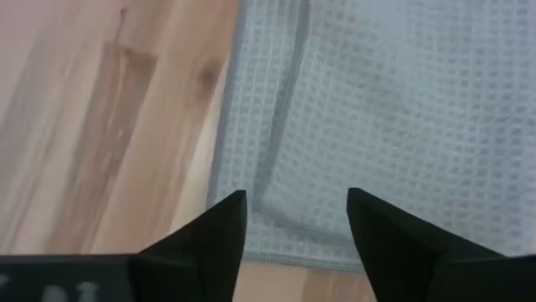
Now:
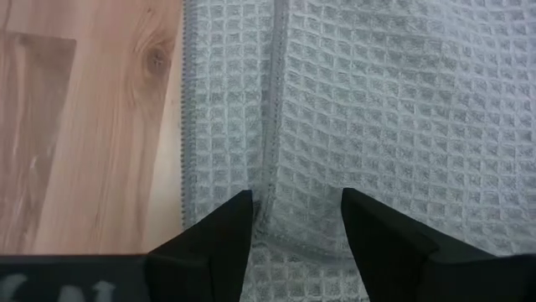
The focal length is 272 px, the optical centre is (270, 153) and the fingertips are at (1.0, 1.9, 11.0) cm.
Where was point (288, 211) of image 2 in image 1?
[278, 191]
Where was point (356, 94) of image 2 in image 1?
[338, 122]
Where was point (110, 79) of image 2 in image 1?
[176, 86]
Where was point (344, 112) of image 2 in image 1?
[328, 133]
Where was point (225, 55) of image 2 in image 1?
[255, 82]
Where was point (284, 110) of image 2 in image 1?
[286, 125]
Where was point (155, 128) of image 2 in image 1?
[200, 124]
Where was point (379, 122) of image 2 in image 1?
[351, 144]
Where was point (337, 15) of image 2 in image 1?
[334, 65]
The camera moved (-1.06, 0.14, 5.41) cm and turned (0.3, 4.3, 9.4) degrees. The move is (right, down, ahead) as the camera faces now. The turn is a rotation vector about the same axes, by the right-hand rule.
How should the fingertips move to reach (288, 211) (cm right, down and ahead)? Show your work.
Match in image 1: (278, 191)
Lens distortion: small
Without the rotation = (278, 191) rotated by (-0.3, -4.3, -9.4) degrees = (264, 192)
Shift in x = 264 - 288 = -24 px
Pixels from centre = 264 - 270 = -6 px
Depth = (focal length × move right - pixels from centre × move ahead) / shift = (272 × (-1.06) - (-6) × 5.41) / (-24) = (-288.32 - (-32.46)) / (-24) = -255.86 / (-24) = 10.7 cm
Right of the camera = (x - centre x) × depth / focal length = (288 - 270) × 10.7 / 272 = 0.7 cm
Down from the camera = (y - centre y) × depth / focal length = (211 - 153) × 10.7 / 272 = 2.3 cm
Offset = (right, down, depth) - fingertips = (0.7, 2.3, 10.7) - (1.0, 1.9, 11.0) = (-0.3, 0.4, -0.3) cm
If I closed now, would that point be between the fingertips? yes
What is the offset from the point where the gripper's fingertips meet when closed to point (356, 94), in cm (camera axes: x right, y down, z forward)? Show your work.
Match in image 1: (338, 122)
Lens distortion: small
Without the rotation = (338, 122) rotated by (-0.3, -4.3, -9.4) degrees = (311, 115)
Shift in x = 311 - 356 = -45 px
Pixels from centre = 311 - 270 = 41 px
Depth = (focal length × move right - pixels from centre × move ahead) / shift = (272 × (-1.06) - 41 × 5.41) / (-45) = (-288.32 - 221.81) / (-45) = -510.13 / (-45) = 11.3 cm
Right of the camera = (x - centre x) × depth / focal length = (356 - 270) × 11.3 / 272 = 3.6 cm
Down from the camera = (y - centre y) × depth / focal length = (94 - 153) × 11.3 / 272 = -2.5 cm
Offset = (right, down, depth) - fingertips = (3.6, -2.5, 11.3) - (1.0, 1.9, 11.0) = (2.6, -4.4, 0.3) cm
If I closed now, would that point be between the fingertips? no
